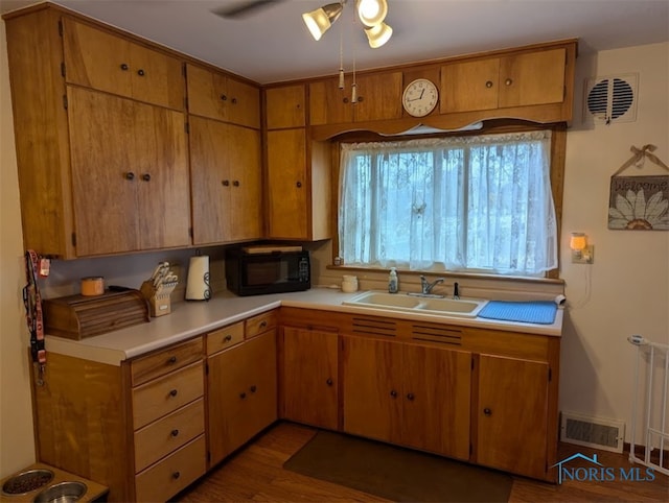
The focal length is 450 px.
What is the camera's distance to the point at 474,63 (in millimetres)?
2652

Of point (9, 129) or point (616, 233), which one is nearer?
point (9, 129)

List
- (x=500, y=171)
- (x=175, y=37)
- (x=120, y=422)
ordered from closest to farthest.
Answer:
(x=120, y=422) → (x=175, y=37) → (x=500, y=171)

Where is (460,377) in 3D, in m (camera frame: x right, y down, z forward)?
(0.71, 0.71, 2.55)

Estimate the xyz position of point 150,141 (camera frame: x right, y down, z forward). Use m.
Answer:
(-1.01, -0.60, 2.48)

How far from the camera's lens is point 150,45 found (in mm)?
2453

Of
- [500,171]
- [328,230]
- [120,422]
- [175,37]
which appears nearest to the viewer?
[120,422]

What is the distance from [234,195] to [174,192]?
0.54 m

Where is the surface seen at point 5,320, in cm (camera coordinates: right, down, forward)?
(-158, 33, 218)

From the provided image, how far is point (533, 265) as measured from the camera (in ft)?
9.38

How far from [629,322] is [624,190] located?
0.79 m

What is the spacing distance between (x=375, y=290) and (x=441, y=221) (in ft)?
2.28

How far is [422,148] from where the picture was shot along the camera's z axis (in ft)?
10.2

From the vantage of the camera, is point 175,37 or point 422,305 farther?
point 422,305

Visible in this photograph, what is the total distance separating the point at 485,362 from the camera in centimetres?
248

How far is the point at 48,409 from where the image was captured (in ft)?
7.38

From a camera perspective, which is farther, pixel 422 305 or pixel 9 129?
pixel 422 305

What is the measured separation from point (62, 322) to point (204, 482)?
3.73ft

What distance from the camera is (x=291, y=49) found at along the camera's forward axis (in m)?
2.60

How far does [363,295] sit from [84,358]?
173 centimetres

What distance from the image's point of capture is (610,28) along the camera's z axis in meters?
2.29

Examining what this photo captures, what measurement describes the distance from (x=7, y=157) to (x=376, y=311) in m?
2.07

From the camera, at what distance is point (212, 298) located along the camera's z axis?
3096 mm
